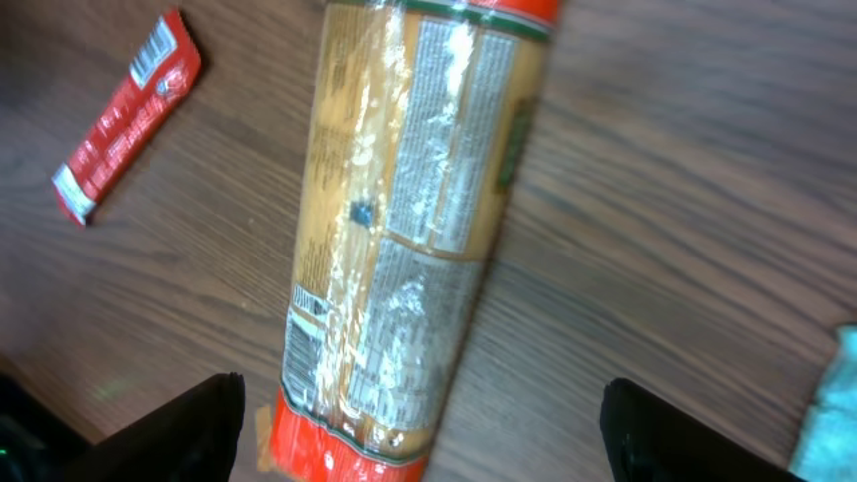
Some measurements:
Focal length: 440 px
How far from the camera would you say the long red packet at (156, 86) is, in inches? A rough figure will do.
Approximately 9 inches.
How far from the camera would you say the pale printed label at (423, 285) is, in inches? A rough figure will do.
Approximately 6 inches.
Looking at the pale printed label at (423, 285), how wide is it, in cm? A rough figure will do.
About 4 centimeters.
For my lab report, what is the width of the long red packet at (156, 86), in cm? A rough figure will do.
Probably around 3 centimeters.
